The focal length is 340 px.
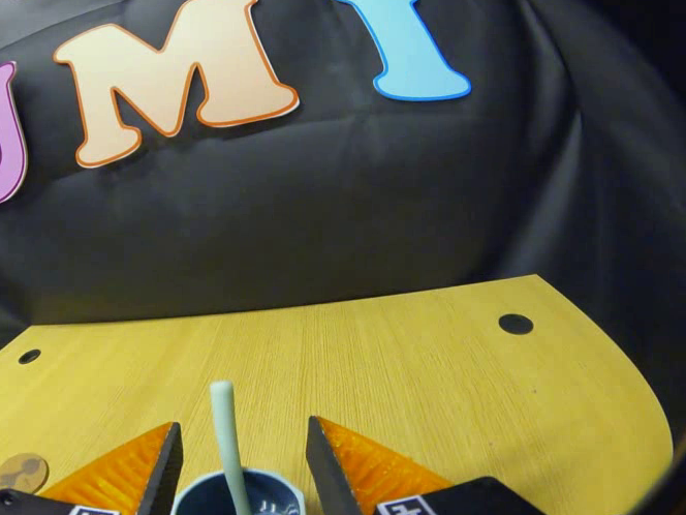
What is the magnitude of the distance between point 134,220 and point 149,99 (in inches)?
8.89

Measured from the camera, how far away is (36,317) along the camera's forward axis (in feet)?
1.498

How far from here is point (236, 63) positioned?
1.296 ft

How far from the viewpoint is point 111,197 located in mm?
422

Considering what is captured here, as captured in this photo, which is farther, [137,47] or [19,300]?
[19,300]

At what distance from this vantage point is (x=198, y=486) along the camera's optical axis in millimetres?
137

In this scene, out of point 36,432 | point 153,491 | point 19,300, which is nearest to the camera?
point 153,491

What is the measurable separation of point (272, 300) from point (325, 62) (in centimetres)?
44.7

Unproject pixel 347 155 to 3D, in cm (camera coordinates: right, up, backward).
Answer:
(1.5, 17.0, -47.2)

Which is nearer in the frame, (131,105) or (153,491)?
(153,491)

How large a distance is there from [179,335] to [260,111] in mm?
418

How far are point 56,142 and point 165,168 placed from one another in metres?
0.216

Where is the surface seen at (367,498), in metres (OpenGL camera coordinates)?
(0.015, -0.082, -0.077)

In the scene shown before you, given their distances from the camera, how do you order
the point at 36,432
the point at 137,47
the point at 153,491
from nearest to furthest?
the point at 153,491, the point at 36,432, the point at 137,47

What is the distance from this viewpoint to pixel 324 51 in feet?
1.356

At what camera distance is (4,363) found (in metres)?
0.345

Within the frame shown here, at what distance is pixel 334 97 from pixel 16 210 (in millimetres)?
595

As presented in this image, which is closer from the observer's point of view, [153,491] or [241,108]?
[153,491]

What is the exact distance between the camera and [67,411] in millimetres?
270

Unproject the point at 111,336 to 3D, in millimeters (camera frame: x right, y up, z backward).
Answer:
(-404, -158, -462)

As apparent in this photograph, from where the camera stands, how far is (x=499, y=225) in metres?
0.556

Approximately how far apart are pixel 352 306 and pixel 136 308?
387mm

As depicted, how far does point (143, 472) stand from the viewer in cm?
7.4
